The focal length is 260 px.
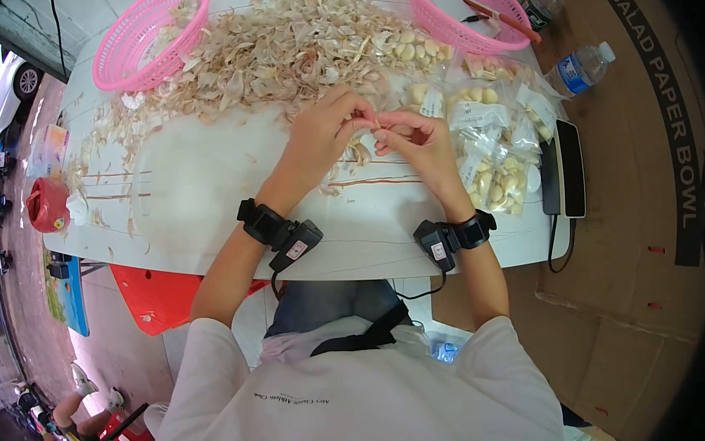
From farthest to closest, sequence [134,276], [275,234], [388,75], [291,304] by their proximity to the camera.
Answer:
[134,276] → [291,304] → [388,75] → [275,234]

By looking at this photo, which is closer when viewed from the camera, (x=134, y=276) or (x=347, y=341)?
(x=347, y=341)

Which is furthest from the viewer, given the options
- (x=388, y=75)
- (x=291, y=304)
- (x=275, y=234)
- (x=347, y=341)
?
(x=291, y=304)

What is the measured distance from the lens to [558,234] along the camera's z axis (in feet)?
1.20

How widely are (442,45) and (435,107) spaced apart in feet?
0.40

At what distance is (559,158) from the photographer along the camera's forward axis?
31.5cm

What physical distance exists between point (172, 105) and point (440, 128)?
1.283ft

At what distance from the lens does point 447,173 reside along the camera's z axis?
268 millimetres

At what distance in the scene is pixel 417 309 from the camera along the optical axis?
1106 millimetres

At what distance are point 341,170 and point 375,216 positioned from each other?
76mm

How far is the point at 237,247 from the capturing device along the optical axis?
0.906ft

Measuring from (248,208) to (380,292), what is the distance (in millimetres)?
368

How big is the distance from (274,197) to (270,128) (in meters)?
0.12

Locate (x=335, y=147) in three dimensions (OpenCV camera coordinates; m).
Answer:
(-0.016, -0.073, 0.255)

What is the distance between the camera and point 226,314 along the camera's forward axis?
0.29 metres

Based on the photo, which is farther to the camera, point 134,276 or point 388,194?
point 134,276

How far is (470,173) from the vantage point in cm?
32.4

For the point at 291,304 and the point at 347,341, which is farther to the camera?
the point at 291,304

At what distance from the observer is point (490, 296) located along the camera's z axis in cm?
31.3

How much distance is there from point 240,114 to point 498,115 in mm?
373

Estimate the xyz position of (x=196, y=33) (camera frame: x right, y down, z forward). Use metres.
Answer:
(-0.233, -0.288, 0.265)

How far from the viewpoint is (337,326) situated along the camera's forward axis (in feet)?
1.46

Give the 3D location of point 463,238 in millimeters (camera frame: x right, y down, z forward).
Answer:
(135, 22, 292)
